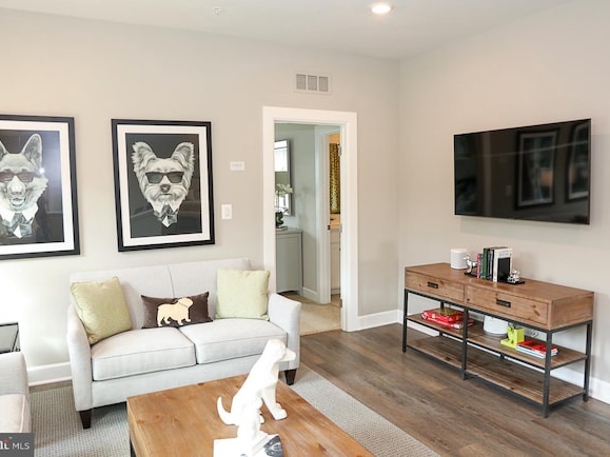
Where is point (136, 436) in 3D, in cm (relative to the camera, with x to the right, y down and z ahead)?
(-75, 93, 215)

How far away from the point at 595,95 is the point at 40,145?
3.79 metres

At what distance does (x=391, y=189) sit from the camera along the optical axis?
16.2 ft

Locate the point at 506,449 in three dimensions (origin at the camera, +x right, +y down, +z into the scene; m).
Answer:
(1.11, 1.22, 2.70)

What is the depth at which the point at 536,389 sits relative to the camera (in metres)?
3.24

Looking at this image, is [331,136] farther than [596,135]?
Yes

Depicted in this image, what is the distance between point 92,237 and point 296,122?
1.99 meters

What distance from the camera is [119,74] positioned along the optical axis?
3641 millimetres

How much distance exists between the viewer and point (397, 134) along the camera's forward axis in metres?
4.92

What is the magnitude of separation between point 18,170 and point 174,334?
1581 millimetres

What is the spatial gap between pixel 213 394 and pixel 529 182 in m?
2.61

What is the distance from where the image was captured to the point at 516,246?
3.81m

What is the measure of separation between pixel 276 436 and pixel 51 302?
7.65 ft

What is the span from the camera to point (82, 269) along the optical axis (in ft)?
11.8

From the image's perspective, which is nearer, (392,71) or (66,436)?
(66,436)

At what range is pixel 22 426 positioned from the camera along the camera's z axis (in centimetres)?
214

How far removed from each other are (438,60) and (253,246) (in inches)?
93.5

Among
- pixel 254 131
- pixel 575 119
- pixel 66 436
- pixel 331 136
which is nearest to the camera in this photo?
pixel 66 436

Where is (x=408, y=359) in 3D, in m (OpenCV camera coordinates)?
(0.85, 1.09, 4.04)

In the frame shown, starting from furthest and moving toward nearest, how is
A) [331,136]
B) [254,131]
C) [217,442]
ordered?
1. [331,136]
2. [254,131]
3. [217,442]

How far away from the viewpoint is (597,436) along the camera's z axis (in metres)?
2.83

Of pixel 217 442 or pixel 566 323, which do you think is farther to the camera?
pixel 566 323

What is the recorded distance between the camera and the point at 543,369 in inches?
120
